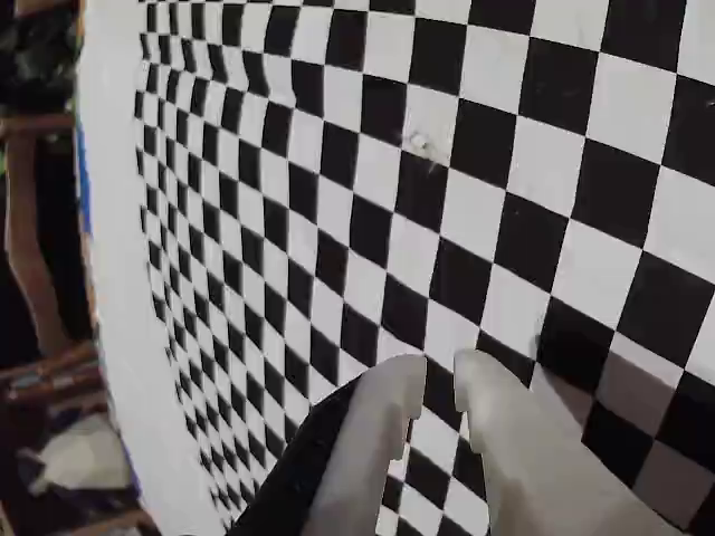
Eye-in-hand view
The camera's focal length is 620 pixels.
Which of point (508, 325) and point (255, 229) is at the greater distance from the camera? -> Point (255, 229).
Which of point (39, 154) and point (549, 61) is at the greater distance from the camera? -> Point (39, 154).
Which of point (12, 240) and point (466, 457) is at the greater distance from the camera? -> Point (12, 240).
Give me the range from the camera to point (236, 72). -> 24.5 cm.
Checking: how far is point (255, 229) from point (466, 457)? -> 13.4 cm.
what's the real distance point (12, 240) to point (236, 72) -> 64.8 cm.
